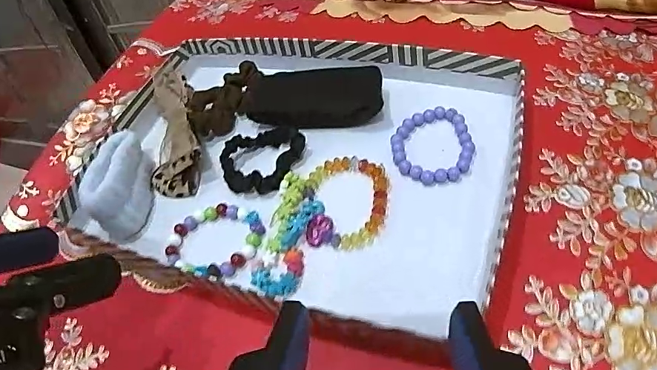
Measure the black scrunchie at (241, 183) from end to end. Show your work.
Real span ≈ 6.4 cm
Edges: (222, 170), (302, 154)
Span in the image = sqrt((302 - 222)^2 + (170 - 154)^2) = 82 px
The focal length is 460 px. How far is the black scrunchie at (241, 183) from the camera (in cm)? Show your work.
Depth = focal length * real span / span in the image = 460 * 6.4 / 82 = 35.9 cm
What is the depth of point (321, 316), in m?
0.238
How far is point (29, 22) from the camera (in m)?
0.987
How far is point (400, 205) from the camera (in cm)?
30.8
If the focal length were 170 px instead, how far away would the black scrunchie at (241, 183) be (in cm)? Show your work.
Depth = focal length * real span / span in the image = 170 * 6.4 / 82 = 13.3 cm
